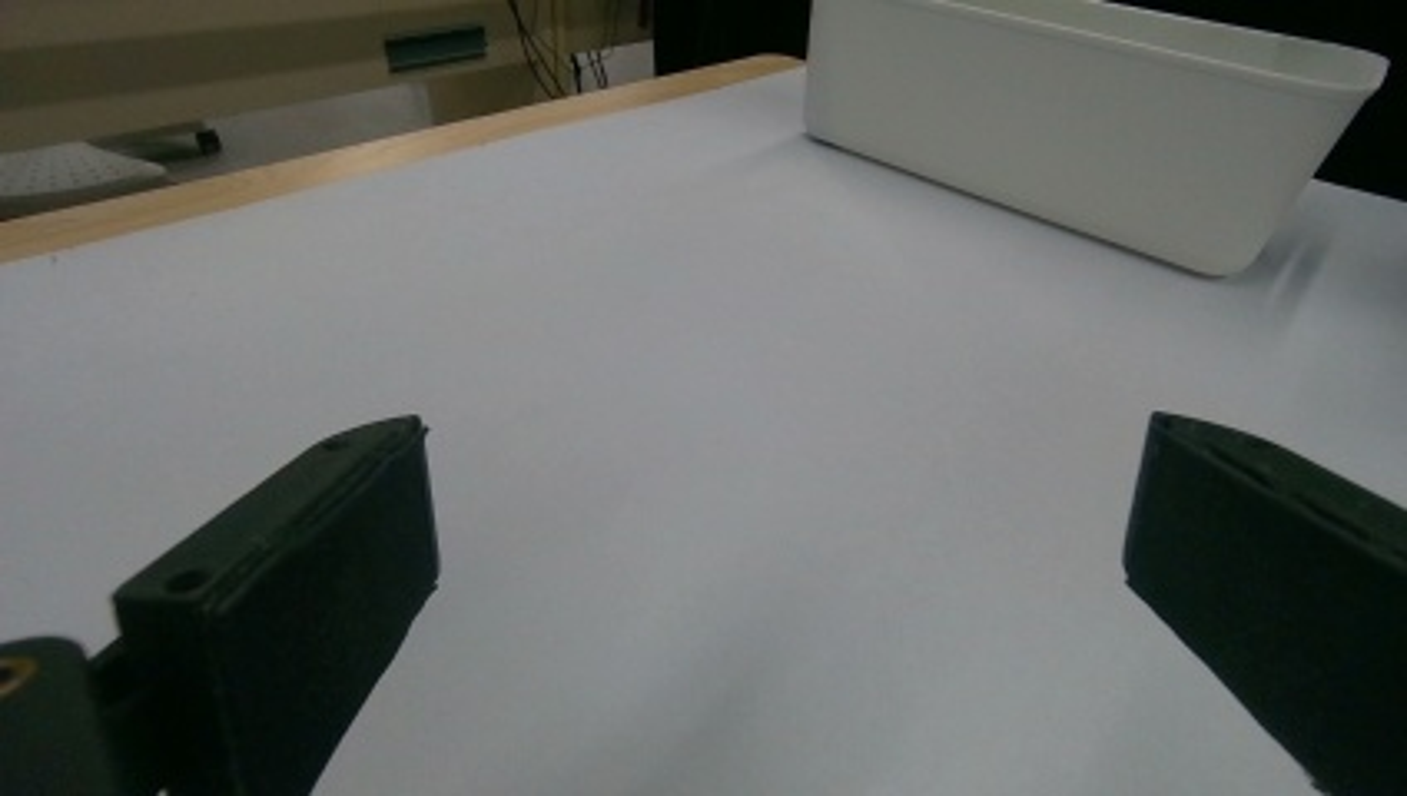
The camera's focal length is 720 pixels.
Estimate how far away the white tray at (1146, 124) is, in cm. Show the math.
Physical span ≈ 25.7 cm
Edges: (808, 75), (1314, 167)
Span in pixels = sqrt((1314 - 808)^2 + (167 - 75)^2) = 514 px
Distance = focal length * physical span / span in pixels = 720 * 25.7 / 514 = 36.0 cm
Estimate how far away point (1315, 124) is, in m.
0.297
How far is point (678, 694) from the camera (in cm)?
17.0
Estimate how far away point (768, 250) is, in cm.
34.6
